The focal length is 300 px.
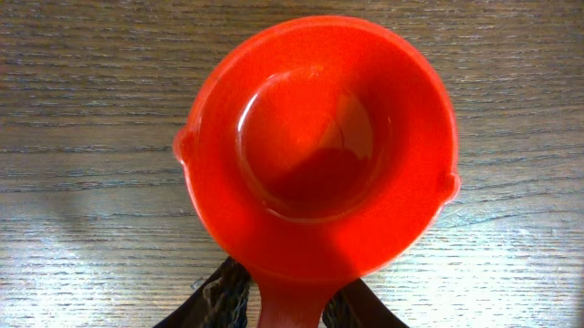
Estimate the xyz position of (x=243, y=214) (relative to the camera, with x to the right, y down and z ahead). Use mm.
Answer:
(-13, 13, 79)

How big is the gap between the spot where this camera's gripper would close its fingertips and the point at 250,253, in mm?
26

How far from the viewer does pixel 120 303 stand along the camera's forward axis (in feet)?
0.322

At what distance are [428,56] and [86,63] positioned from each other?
0.099 metres

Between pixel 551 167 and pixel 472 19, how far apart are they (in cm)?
5.6

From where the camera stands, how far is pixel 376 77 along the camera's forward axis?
0.245 ft

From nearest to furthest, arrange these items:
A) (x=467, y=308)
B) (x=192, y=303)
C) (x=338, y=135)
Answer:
(x=192, y=303), (x=338, y=135), (x=467, y=308)

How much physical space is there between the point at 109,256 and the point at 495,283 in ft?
0.437

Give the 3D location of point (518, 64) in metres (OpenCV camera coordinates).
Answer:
(0.070, -0.031, 0.090)

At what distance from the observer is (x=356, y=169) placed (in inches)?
3.37

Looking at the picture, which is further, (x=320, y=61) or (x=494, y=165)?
(x=494, y=165)

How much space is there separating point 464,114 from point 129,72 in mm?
102

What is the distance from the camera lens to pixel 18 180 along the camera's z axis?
0.088m

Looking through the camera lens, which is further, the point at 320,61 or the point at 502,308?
the point at 502,308

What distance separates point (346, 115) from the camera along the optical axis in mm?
82

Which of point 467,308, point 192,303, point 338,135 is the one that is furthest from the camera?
point 467,308

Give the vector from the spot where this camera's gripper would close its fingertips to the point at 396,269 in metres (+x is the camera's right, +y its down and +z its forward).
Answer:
(0.037, 0.003, 0.007)

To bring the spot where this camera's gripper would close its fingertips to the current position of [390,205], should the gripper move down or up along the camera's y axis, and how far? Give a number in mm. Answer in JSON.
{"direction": "up", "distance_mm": 23}

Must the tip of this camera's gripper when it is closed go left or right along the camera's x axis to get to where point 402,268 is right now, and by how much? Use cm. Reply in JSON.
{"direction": "right", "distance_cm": 3.9}

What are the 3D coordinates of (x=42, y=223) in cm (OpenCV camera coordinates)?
(-7.8, 1.8, 9.1)

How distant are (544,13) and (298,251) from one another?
0.101 metres

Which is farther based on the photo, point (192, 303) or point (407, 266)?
point (407, 266)

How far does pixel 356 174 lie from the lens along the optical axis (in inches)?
3.38

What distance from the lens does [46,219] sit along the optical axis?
0.091 metres

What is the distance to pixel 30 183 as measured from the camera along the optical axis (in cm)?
8.8

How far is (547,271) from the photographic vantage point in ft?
0.349

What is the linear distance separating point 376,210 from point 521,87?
63 millimetres
